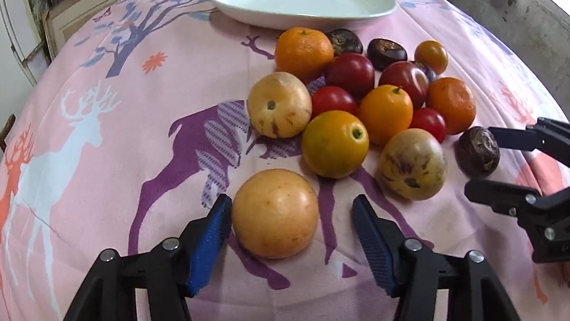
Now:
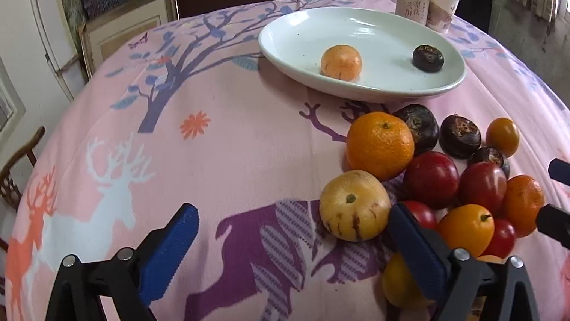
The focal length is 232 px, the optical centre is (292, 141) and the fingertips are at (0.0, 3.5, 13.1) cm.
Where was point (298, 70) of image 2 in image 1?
[240, 8]
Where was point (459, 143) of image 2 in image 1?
[383, 56]
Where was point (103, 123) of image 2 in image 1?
[74, 78]
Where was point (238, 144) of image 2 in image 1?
[190, 69]
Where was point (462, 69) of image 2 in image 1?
[391, 6]
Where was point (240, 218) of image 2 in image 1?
[189, 119]
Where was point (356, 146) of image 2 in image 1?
[281, 50]
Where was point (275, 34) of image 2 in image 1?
out of view
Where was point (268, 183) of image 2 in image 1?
[213, 92]
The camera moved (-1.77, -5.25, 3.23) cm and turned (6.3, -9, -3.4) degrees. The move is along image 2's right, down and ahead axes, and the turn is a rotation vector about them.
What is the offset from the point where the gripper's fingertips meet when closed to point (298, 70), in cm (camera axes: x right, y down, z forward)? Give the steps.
In image 1: (240, 8)
Lens distortion: too large to triangulate
Depth: about 18.7 cm
Right of the camera: about 0.5 cm
Down from the camera: about -6.0 cm
Offset = (right, down, depth) - fingertips = (0.5, -6.0, 18.7) - (0.0, 3.5, 13.1) = (0.5, -9.5, 5.6) cm
Is that point where the fingertips would close? no
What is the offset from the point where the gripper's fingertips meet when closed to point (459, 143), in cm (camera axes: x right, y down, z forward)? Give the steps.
In image 1: (383, 56)
Lens distortion: too large to triangulate
Depth: about 15.2 cm
Right of the camera: about 13.6 cm
Down from the camera: about 0.1 cm
Offset = (right, down, depth) - fingertips = (13.6, 0.1, 15.2) - (0.0, 3.5, 13.1) = (13.6, -3.4, 2.1) cm
Is that point where the fingertips would close? no
